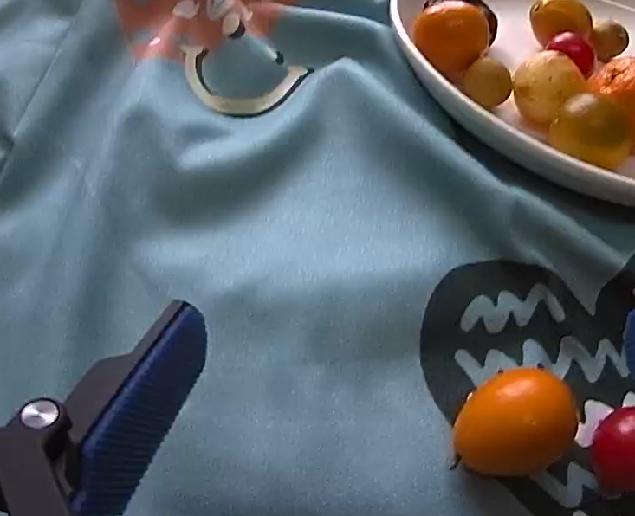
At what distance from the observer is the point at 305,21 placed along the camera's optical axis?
0.911 ft

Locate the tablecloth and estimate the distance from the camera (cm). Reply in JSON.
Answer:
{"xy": [241, 211], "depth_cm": 21.7}

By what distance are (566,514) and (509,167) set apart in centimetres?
14.9

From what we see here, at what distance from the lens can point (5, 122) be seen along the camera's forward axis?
0.209 m

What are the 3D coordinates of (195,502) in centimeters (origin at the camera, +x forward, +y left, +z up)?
(15.2, 4.0, -7.8)

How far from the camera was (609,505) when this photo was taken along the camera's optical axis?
14.9 centimetres

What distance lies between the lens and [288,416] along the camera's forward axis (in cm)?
17.0

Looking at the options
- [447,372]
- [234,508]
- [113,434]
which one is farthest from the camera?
[447,372]

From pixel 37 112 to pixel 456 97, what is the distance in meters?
0.190

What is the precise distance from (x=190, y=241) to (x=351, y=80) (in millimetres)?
113

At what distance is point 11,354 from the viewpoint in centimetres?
16.8

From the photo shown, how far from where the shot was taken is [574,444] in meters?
0.164

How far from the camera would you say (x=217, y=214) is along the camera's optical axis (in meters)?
0.213

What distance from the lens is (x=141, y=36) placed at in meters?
0.257

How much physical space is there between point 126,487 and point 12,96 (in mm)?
203

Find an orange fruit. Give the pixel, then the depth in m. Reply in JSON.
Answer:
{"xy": [515, 421], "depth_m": 0.142}

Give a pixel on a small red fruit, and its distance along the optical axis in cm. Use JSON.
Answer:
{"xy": [631, 449], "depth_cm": 14.1}

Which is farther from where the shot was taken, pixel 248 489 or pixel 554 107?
pixel 554 107

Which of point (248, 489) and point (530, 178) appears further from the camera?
point (530, 178)

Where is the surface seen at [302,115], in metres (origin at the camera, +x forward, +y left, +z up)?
(0.246, 0.008, 0.067)
